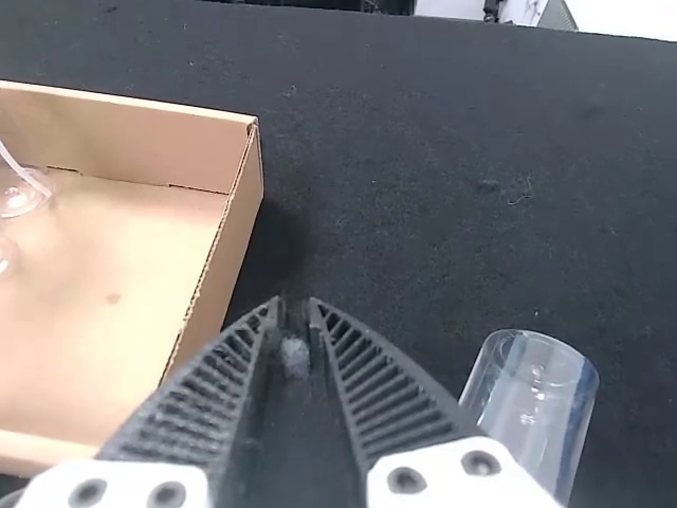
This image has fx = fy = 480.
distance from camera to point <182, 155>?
24.0 cm
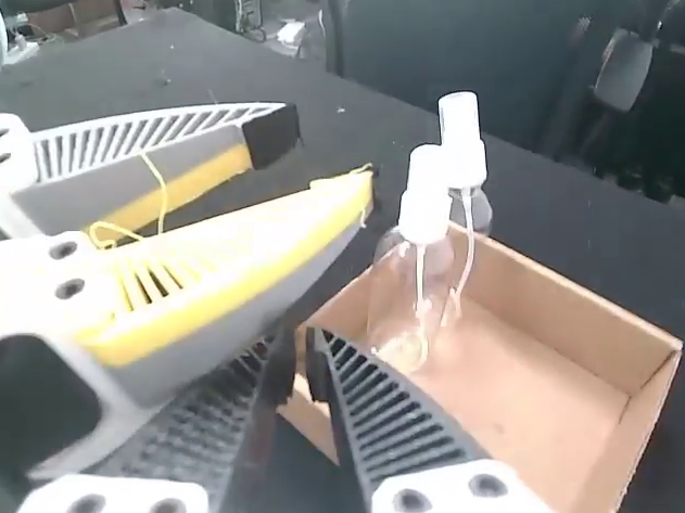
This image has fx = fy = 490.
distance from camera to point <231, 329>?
9.4 cm
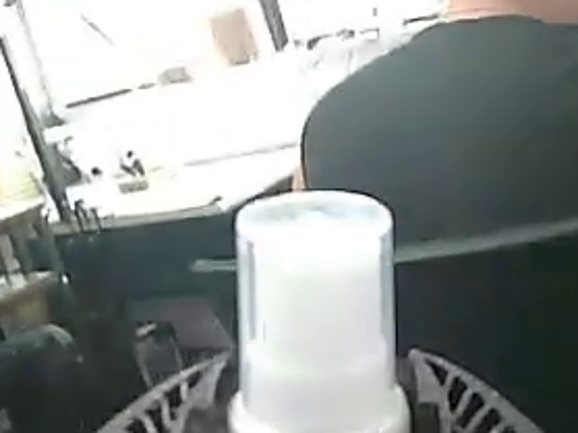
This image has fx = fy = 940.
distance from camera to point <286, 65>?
264.3 cm
